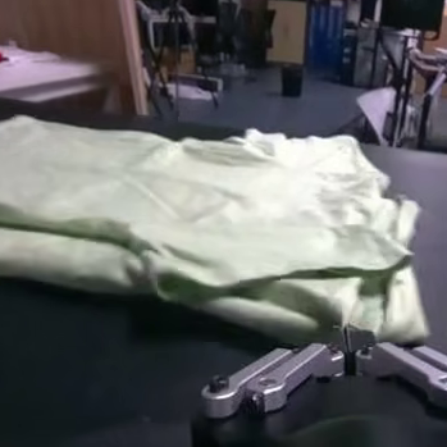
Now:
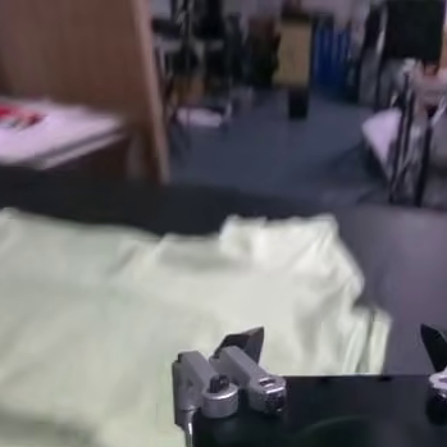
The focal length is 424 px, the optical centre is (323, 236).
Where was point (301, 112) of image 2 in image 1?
[295, 89]
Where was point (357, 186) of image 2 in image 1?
hidden
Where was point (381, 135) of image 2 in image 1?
[377, 108]
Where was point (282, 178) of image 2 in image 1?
hidden
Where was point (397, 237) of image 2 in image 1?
[397, 172]
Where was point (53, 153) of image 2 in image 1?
[15, 92]
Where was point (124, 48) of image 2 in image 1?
out of view
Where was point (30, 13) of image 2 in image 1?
out of view
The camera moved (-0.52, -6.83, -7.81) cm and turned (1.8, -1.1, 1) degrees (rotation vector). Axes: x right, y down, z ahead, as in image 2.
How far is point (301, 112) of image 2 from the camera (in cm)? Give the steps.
Match in image 1: (295, 89)
Lens distortion: small
Corrected for the turn = (295, 89) rotated by (-1.8, 1.1, -1) degrees = (301, 104)
Disparity in y = 104 - 112 = -8 px, too small to triangulate
Depth ≈ 531.0 cm
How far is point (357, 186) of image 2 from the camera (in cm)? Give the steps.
Match in image 1: hidden, so can't triangulate
Depth ≈ 317.9 cm
